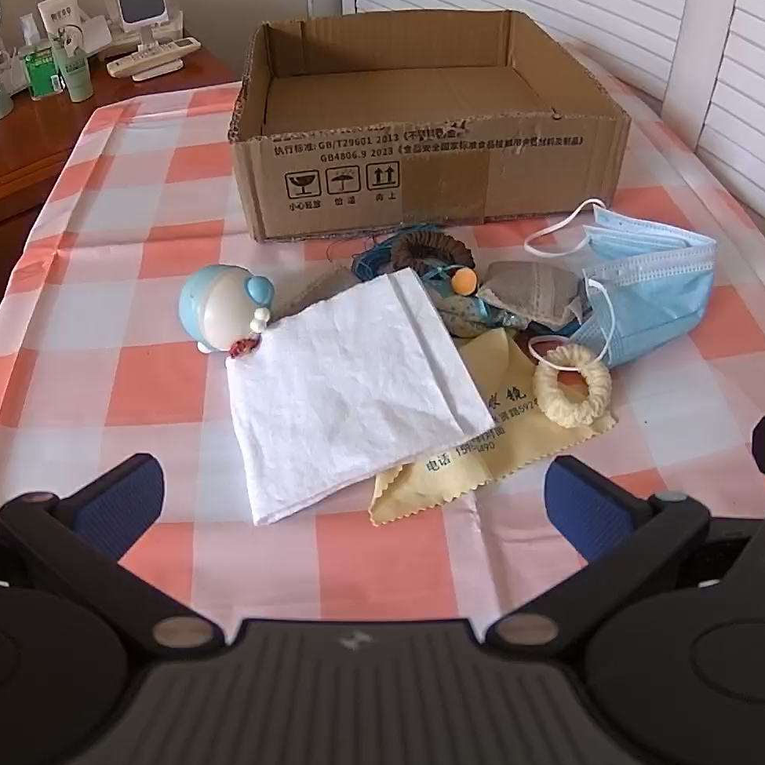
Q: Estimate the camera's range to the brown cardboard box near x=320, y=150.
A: 329 mm
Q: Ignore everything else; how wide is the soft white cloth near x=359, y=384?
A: 110 mm
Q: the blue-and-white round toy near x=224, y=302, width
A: 49 mm
